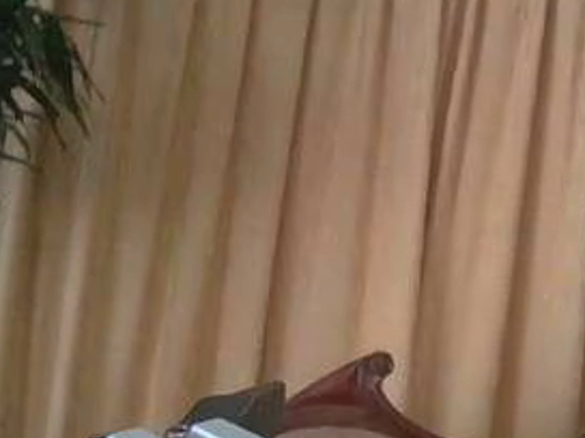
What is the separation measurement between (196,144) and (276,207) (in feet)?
0.921

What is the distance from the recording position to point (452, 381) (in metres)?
2.309

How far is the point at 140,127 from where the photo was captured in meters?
2.450

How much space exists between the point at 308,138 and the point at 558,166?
0.711 m

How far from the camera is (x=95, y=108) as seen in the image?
96.91 inches

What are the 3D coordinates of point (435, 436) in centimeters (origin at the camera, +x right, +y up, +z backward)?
(30.3, -46.3, -178.0)

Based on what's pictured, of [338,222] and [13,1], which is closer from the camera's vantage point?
[13,1]

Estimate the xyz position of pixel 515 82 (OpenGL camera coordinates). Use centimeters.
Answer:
(63.7, 39.3, -236.3)

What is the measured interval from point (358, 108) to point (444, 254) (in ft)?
1.578

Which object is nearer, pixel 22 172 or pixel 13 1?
pixel 13 1

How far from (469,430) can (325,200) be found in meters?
0.747

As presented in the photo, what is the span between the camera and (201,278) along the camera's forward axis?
94.60 inches

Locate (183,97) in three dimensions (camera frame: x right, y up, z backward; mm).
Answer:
(-293, 340, -2447)

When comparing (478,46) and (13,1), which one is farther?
(478,46)

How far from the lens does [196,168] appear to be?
2426 millimetres

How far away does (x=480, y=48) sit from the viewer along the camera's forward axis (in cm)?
239.4

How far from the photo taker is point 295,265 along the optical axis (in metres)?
2.386

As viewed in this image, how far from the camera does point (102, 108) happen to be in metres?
2.459

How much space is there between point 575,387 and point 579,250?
1.243ft

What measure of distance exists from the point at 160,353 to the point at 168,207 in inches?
15.68

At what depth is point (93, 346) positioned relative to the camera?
7.874ft
